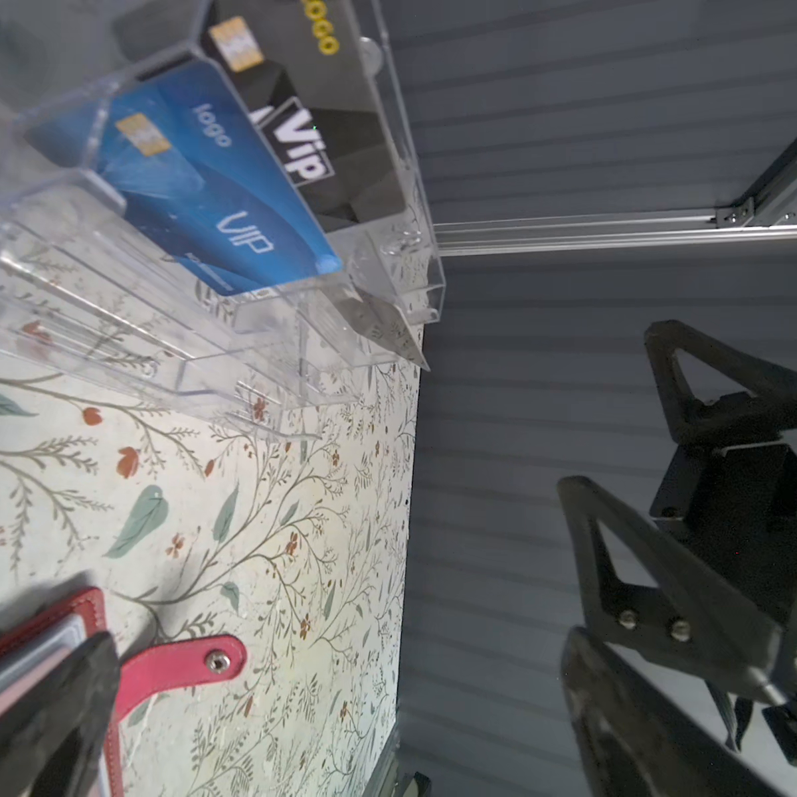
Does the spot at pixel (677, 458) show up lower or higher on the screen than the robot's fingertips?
Higher.
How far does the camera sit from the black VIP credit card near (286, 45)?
10.9 cm.
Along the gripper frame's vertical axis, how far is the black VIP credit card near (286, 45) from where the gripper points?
11.1 cm up.
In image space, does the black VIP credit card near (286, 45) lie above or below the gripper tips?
Above.
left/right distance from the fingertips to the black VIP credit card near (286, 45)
1.3 cm left.
